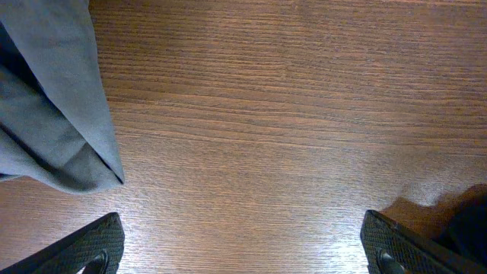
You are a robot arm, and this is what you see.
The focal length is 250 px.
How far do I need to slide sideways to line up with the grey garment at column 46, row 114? Left 102 mm
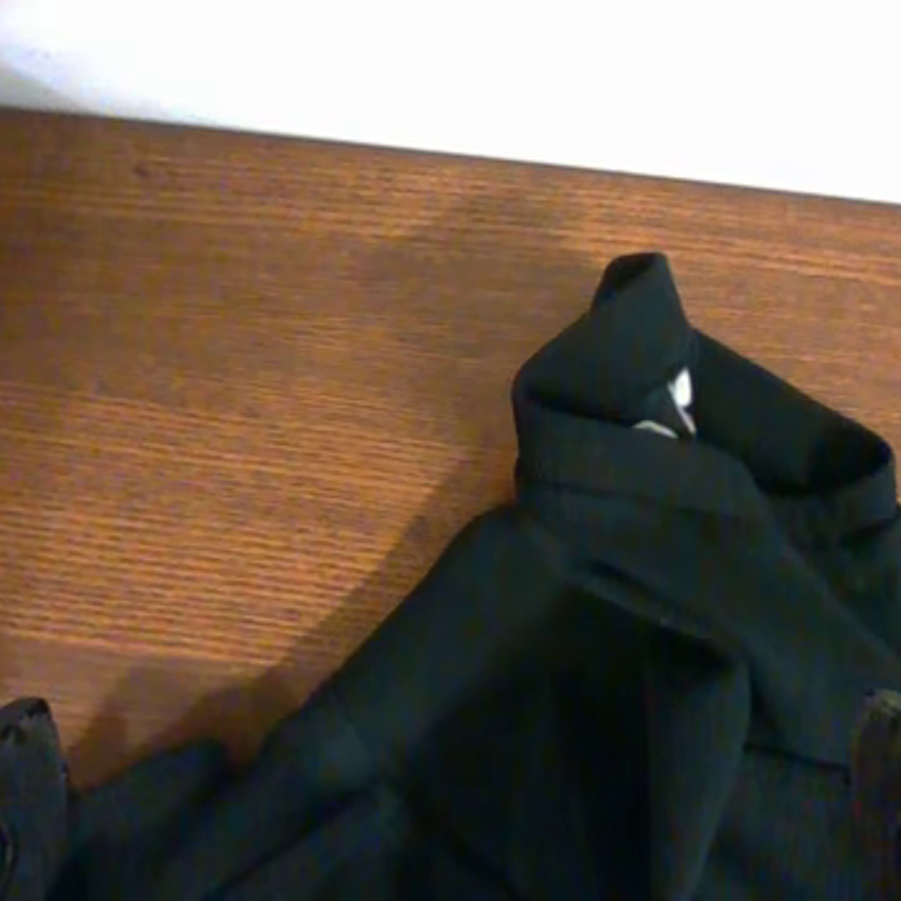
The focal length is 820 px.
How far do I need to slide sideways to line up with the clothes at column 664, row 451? Right 51 mm
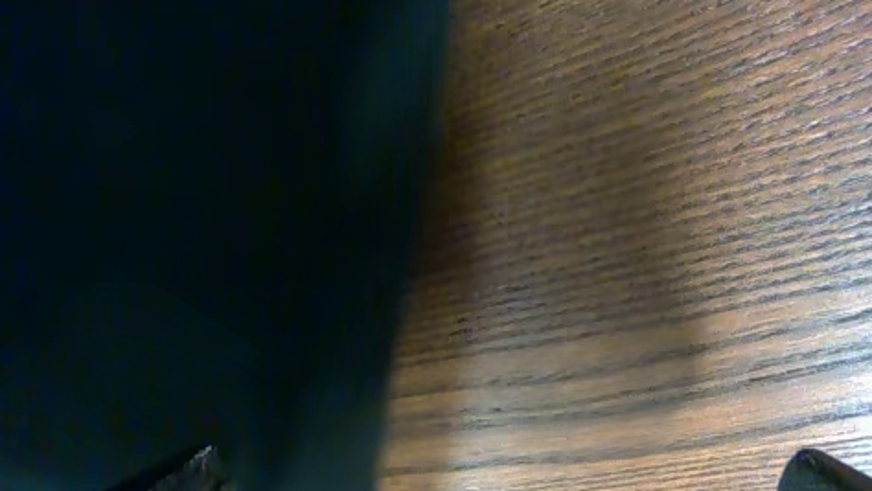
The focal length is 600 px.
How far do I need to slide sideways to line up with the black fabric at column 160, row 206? Left 94 mm
